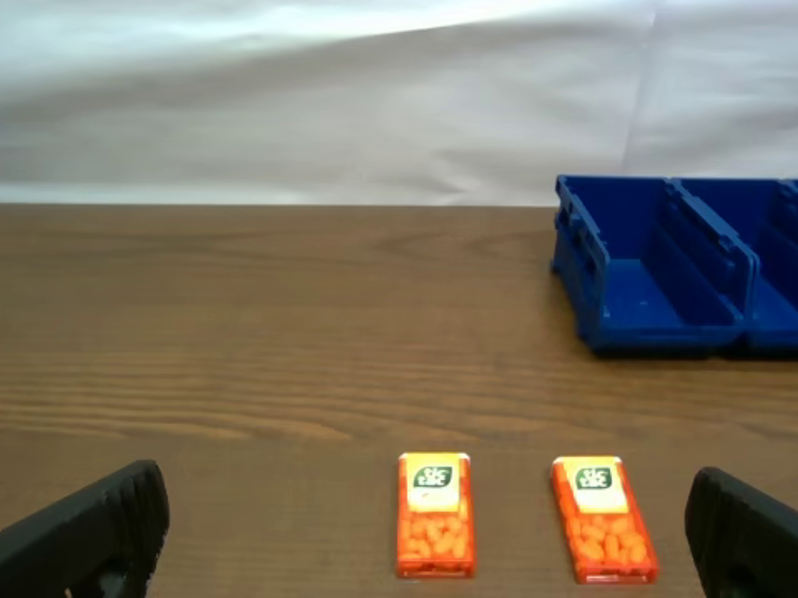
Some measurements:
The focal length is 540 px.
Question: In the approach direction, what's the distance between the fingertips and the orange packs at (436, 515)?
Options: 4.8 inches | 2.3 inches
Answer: 4.8 inches

